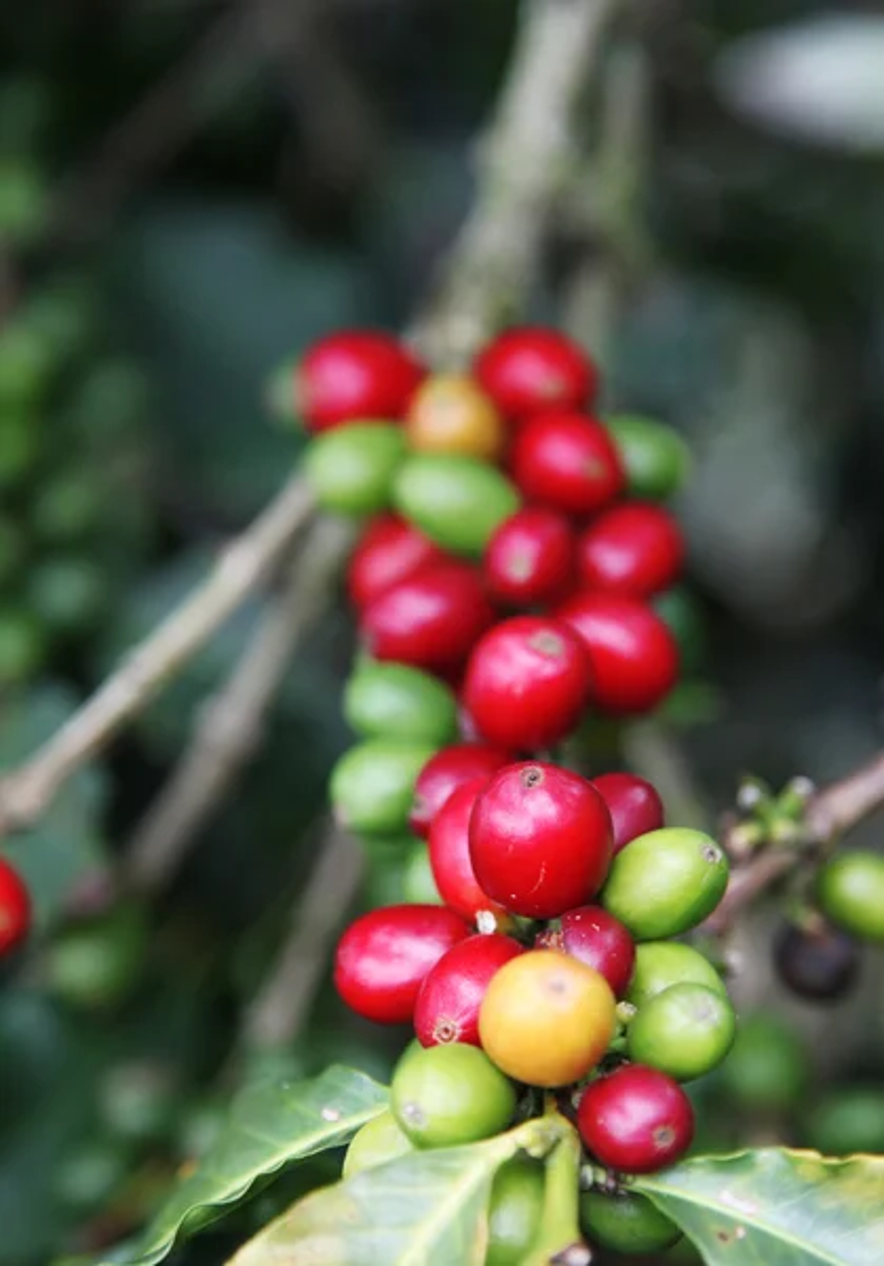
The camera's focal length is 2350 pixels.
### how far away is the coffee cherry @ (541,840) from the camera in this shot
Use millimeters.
237 millimeters.

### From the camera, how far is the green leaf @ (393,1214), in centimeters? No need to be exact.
Around 22 centimeters.

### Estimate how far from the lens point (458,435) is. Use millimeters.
332 millimeters, roughly.

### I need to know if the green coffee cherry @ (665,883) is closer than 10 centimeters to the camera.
No.

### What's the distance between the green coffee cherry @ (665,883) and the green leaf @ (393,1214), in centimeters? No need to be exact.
Approximately 4 centimeters.

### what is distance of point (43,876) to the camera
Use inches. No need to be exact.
It's 13 inches away.

